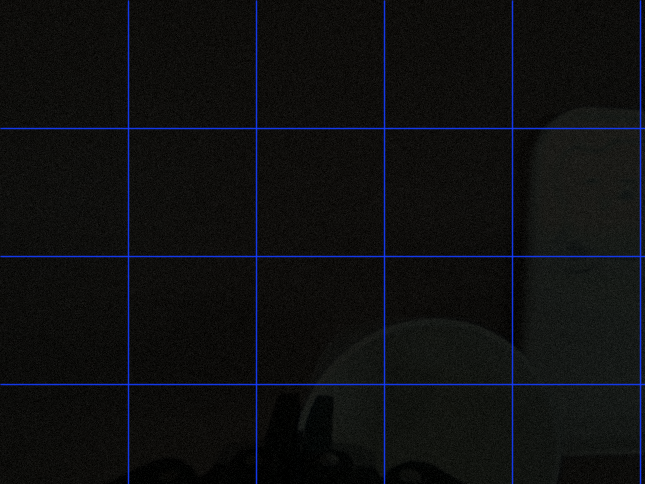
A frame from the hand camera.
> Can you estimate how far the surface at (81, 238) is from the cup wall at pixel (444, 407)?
~9 in.
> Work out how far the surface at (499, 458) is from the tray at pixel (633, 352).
~8 in.
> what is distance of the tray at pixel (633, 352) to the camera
~12 in.
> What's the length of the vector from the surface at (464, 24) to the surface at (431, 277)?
~6 in.
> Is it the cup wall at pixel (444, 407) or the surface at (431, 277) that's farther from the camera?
The surface at (431, 277).
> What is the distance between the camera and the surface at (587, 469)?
~13 in.
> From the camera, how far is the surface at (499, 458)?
~7 in.
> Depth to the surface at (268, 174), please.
~12 in.
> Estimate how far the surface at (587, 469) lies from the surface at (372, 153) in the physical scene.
~10 in.
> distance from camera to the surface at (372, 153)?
~12 in.
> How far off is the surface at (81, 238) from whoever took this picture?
~11 in.
